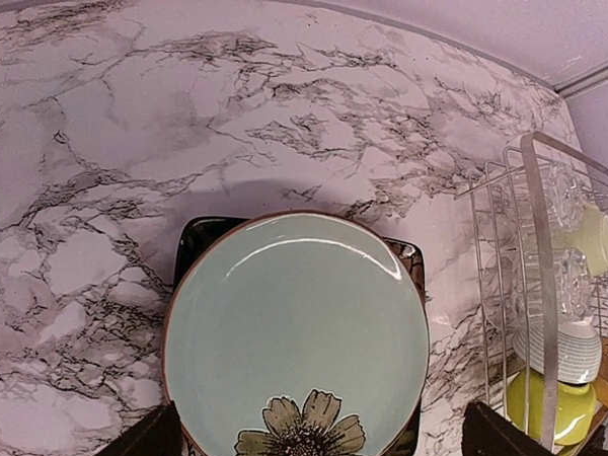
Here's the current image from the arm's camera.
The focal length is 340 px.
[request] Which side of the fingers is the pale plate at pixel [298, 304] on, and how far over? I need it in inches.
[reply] 0.6 inches left
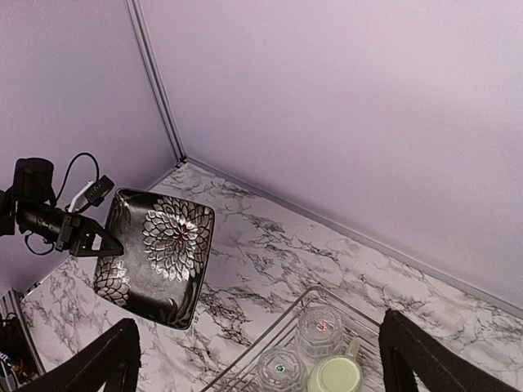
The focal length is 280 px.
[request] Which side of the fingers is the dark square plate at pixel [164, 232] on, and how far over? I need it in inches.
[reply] 5.6 inches left
